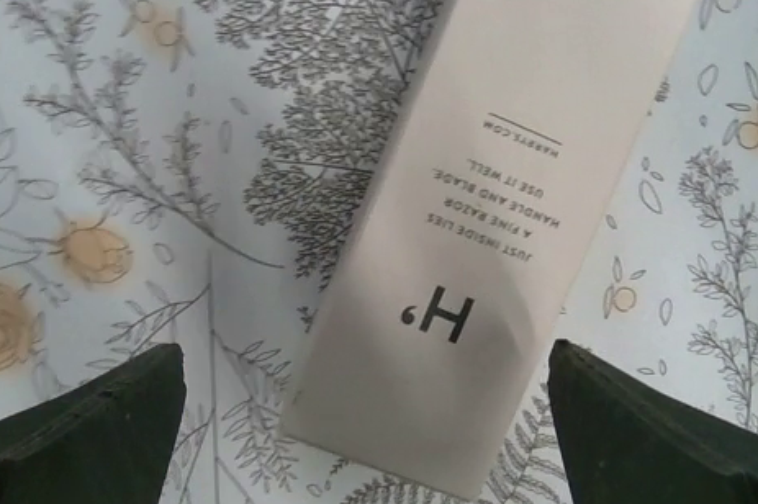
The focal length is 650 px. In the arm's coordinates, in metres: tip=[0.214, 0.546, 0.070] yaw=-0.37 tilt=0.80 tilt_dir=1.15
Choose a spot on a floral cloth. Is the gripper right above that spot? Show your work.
Floral cloth: pixel (126, 85)
Spot straight below the gripper: (364, 348)
Error right in the picture ≈ -0.068 m
Error up in the picture ≈ 0.071 m
Picture right, in the arm's axes = (cos(yaw), sin(yaw)) = (cos(-0.37), sin(-0.37)) = (0.932, -0.362)
Picture up, in the arm's axes = (-sin(yaw), cos(yaw)) = (0.362, 0.932)
Move = error right × picture right + error up × picture up = -0.068 × (0.932, -0.362) + 0.071 × (0.362, 0.932) = (-0.038, 0.091) m
Target = tip + move = (0.214, 0.546) + (-0.038, 0.091) = (0.176, 0.637) m
Length of the move = √((-0.038)² + 0.091²) = 0.099 m
Lined up (within 0.02 m)? 0.099 ≥ 0.02, so no
